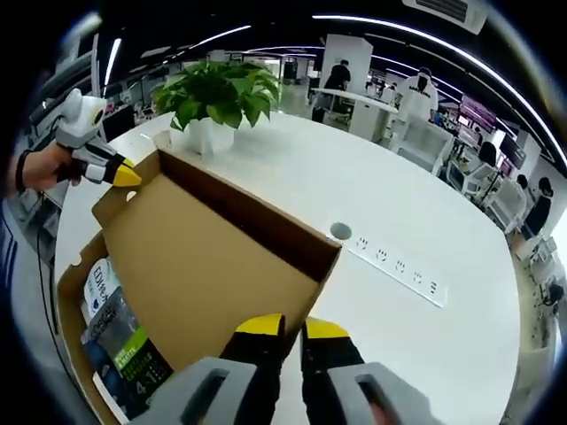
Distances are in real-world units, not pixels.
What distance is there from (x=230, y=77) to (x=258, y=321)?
508mm

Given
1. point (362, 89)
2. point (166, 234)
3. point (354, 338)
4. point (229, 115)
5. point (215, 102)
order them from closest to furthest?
point (166, 234) < point (354, 338) < point (215, 102) < point (229, 115) < point (362, 89)

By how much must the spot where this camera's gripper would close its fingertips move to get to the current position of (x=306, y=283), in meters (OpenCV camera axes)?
(0.001, -0.009, 0.022)

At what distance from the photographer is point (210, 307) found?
13.4cm

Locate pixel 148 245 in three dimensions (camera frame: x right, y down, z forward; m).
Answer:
(-0.159, 0.019, 0.162)

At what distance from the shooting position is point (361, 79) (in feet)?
11.356

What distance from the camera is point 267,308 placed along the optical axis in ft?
0.448

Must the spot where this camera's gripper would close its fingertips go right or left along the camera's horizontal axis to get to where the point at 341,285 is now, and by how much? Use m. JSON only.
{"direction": "right", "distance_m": 0.063}

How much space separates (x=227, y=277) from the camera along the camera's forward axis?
150 mm

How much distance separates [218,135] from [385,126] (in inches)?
129.10

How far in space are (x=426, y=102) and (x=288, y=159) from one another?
7.351 ft

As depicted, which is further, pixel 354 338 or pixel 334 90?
pixel 334 90

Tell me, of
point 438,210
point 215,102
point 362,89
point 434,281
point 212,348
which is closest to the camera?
point 212,348

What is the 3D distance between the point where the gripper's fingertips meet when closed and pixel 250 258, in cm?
6.5

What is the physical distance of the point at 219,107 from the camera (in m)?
0.350

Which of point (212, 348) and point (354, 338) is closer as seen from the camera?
point (212, 348)

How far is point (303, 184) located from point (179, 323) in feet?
1.220

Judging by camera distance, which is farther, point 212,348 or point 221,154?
point 221,154

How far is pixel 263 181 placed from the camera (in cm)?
41.7

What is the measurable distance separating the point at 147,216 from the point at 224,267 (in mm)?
136

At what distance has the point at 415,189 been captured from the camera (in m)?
0.488

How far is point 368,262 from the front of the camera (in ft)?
0.966

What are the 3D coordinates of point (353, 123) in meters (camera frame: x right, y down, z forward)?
(0.976, -1.642, 2.481)

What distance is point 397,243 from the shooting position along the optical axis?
32.8 centimetres

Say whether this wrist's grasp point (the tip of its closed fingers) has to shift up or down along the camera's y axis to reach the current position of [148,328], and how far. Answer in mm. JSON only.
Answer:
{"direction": "down", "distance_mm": 35}

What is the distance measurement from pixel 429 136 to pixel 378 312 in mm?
1800

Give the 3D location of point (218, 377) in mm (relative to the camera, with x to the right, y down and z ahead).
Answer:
(-27, 55, 49)
